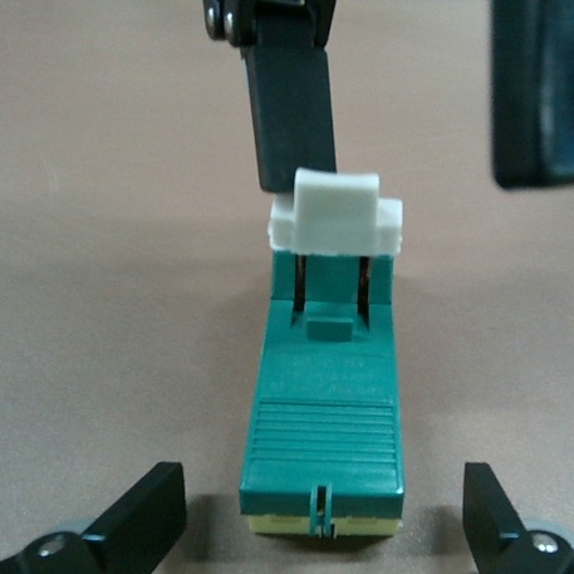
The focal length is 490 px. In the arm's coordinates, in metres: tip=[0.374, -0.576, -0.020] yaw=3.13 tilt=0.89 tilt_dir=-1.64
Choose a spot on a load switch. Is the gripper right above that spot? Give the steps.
Load switch: pixel (327, 427)
Spot straight below the gripper: (323, 490)
Gap right in the image: about 0.001 m
Gap up in the image: about 0.001 m
Image right, in the arm's axes = (cos(yaw), sin(yaw)) = (cos(3.13), sin(3.13)) = (-1.000, 0.012)
Image up, in the arm's axes = (-sin(yaw), cos(yaw)) = (-0.012, -1.000)
Move = gap right * image right + gap up * image up = 0.001 * (-1.000, 0.012) + 0.001 * (-0.012, -1.000) = (-0.001, -0.001) m
Target = tip + move = (0.374, -0.576) + (-0.001, -0.001) = (0.373, -0.577) m
Length of the move = sqrt((-0.001)^2 + (-0.001)^2) = 0.001 m
Lined up (within 0.02 m)? 0.001 < 0.02, so yes
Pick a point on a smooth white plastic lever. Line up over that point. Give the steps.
Smooth white plastic lever: pixel (334, 212)
Spot straight below the gripper: (323, 490)
Gap right in the image: about 0.001 m
Gap up in the image: about 0.058 m
Image right, in the arm's axes = (cos(yaw), sin(yaw)) = (cos(3.13), sin(3.13)) = (-1.000, 0.012)
Image up, in the arm's axes = (-sin(yaw), cos(yaw)) = (-0.012, -1.000)
Move = gap right * image right + gap up * image up = 0.001 * (-1.000, 0.012) + 0.058 * (-0.012, -1.000) = (-0.002, -0.058) m
Target = tip + move = (0.374, -0.576) + (-0.002, -0.058) = (0.372, -0.634) m
Length of the move = sqrt((-0.002)^2 + (-0.058)^2) = 0.058 m
Lined up to begin with (within 0.02 m)? 0.058 >= 0.02, so no
